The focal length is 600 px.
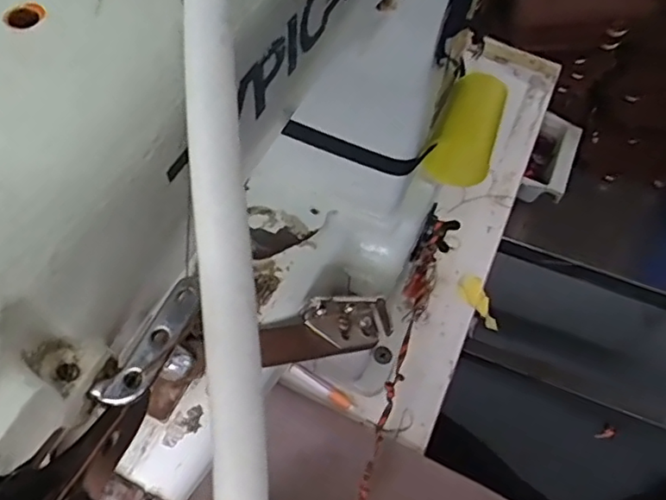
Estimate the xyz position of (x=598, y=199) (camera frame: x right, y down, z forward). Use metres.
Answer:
(0.363, -0.070, 0.829)

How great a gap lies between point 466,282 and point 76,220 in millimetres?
482

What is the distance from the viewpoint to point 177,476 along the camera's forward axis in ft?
0.925

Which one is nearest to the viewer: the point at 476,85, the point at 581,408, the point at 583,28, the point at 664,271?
the point at 476,85

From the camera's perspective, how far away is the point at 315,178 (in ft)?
1.157

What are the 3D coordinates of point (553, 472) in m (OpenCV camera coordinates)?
(0.459, 0.464, 1.262)

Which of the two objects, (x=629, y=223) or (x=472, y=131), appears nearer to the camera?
(x=472, y=131)

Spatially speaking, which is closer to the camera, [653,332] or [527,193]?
[527,193]

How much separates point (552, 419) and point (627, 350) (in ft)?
0.860

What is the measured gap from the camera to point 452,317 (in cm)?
54.2

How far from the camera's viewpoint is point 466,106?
0.364 meters

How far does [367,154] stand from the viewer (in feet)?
1.084

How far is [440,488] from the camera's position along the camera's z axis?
431 mm

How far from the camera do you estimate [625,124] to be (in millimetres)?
861

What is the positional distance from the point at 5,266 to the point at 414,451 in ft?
1.353

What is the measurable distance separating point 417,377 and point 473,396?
33.32 inches

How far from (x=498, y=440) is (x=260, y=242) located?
3.608 ft

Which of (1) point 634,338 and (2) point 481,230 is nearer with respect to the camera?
(2) point 481,230

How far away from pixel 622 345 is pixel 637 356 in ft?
0.145

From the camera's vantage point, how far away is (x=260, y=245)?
1.117 feet

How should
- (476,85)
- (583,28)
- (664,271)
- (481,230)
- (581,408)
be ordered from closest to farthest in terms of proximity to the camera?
(476,85), (481,230), (583,28), (664,271), (581,408)

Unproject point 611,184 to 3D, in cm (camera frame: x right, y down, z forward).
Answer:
(39.8, -9.4, 86.8)

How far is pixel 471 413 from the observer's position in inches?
50.65
